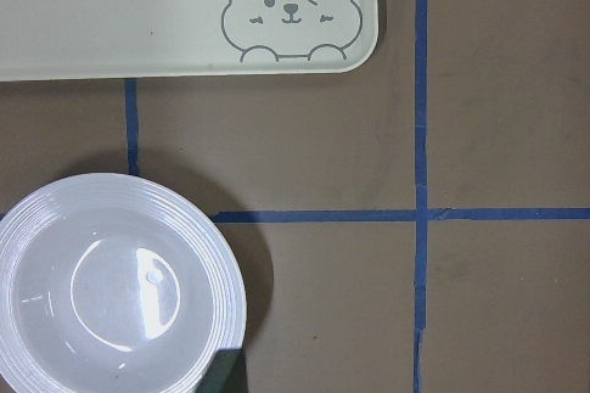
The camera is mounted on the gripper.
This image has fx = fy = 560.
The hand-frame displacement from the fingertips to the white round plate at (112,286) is 0.237 meters to the left, 0.086 meters down and 0.317 meters forward.
